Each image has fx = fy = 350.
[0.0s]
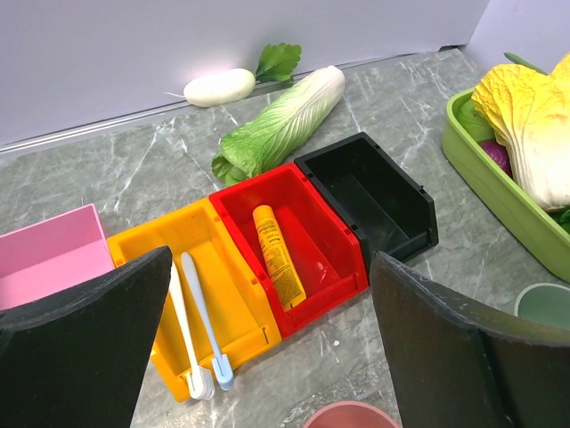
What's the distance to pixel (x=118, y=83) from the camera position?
56.6 cm

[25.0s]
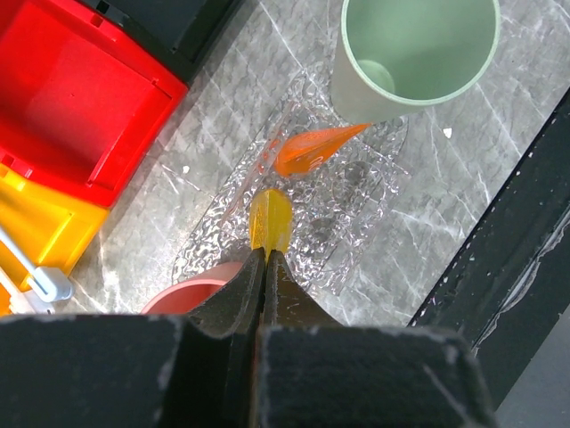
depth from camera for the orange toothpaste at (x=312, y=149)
18.4 cm

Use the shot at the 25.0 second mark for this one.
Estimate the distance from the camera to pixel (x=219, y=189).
31.9 cm

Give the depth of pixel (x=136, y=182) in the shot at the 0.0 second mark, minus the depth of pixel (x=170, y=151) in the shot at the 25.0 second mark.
20.2 cm

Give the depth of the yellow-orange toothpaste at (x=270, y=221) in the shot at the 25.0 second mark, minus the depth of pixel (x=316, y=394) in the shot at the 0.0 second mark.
-22.4 cm

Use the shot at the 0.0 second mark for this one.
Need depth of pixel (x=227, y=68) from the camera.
63.2 cm

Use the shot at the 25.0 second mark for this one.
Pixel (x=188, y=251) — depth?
32.1 cm

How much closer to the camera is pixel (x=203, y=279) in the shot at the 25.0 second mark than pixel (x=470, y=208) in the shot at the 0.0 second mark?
34.0 cm

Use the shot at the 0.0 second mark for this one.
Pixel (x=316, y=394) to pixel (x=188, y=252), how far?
22.8 cm

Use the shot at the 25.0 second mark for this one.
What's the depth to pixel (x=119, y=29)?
23.3 cm

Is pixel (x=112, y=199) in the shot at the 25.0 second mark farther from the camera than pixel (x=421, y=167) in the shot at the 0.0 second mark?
no

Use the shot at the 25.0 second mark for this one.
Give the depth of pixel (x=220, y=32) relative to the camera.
29.3 cm

